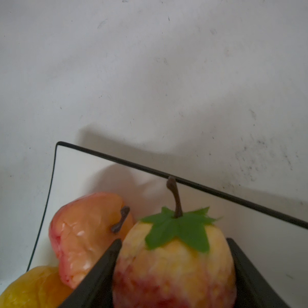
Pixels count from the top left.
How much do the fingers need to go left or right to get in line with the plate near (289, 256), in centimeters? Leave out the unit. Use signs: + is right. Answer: 6.6
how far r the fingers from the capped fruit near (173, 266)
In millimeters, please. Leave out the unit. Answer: 30
